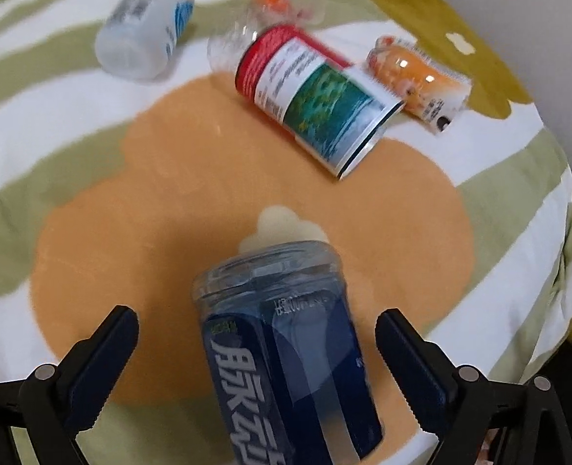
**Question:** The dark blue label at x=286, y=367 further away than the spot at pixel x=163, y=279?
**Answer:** No.

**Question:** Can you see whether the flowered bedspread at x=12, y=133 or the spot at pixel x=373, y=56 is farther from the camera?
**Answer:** That's the spot at pixel x=373, y=56.

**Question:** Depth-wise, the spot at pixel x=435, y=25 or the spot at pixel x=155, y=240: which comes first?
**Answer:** The closer one is the spot at pixel x=155, y=240.

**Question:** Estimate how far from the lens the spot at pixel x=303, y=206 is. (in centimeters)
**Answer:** I'd estimate 18.4 cm.

